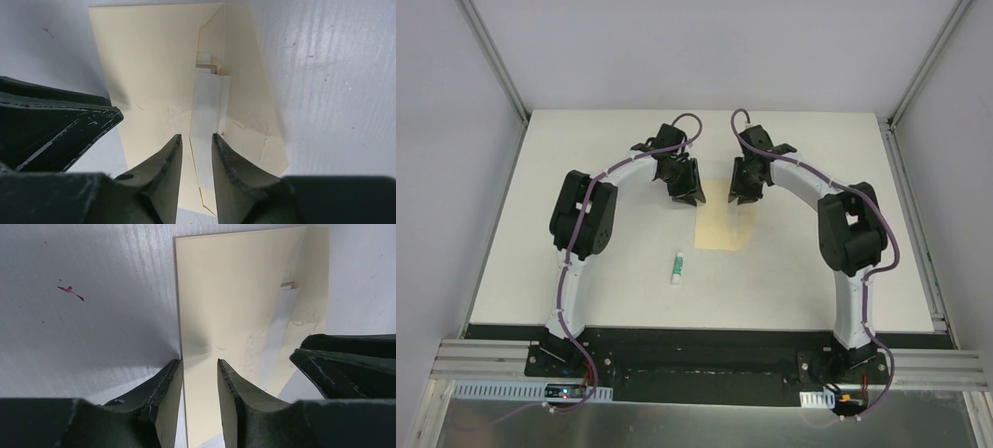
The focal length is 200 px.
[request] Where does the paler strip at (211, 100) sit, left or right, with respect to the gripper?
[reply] right
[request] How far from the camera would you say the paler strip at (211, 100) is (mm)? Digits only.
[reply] 167
